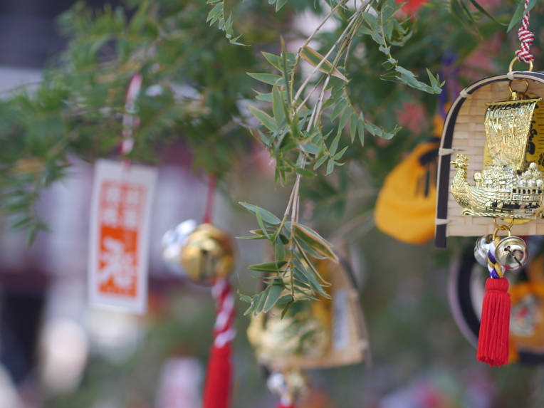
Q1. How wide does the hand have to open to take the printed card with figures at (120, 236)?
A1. 1.6 in

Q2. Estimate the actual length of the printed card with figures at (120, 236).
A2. 4.0 in

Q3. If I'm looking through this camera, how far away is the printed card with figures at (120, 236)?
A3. 23.3 in

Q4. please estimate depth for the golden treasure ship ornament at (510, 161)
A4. 14.8 in

